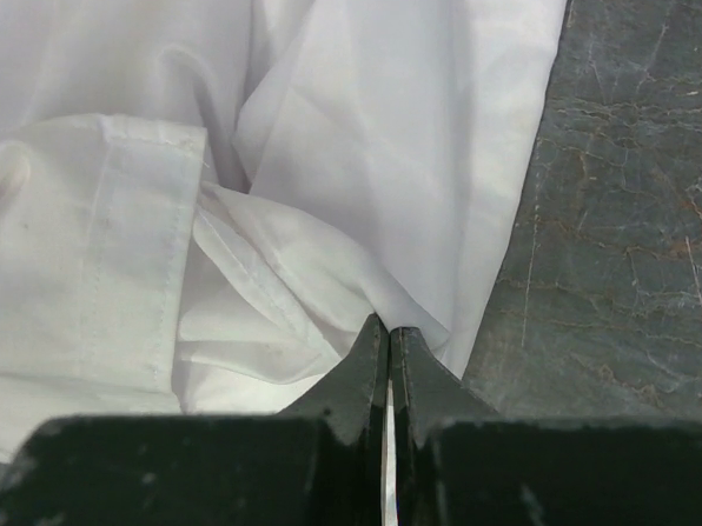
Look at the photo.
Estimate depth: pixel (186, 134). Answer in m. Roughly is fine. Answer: 0.17m.
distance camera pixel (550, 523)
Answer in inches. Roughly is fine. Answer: 1in.
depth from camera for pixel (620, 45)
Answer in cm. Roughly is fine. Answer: 22cm.
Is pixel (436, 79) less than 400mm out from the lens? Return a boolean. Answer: True
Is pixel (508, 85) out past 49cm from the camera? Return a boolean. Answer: False
